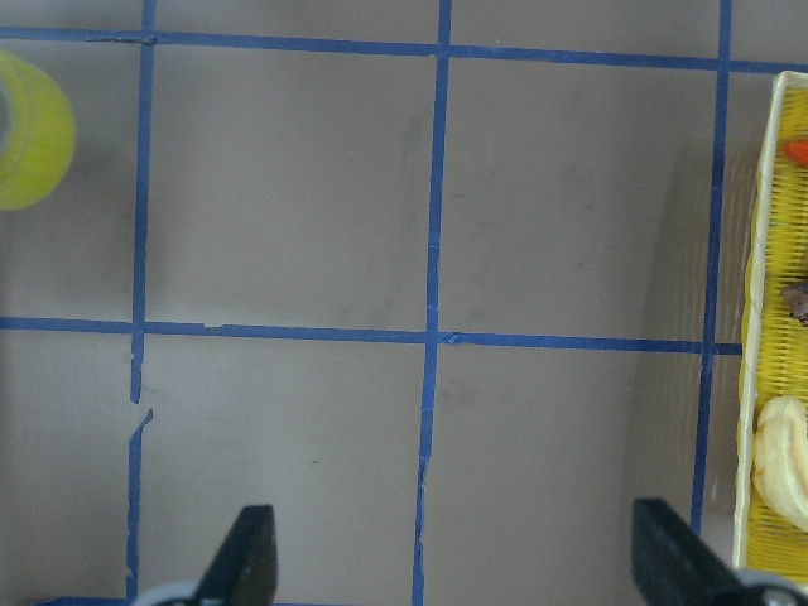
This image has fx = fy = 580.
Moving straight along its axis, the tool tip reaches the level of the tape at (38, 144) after 268 mm.
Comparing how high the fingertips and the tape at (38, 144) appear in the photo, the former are lower.
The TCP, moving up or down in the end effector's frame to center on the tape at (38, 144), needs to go 147 mm up.
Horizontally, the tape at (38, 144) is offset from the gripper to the left.
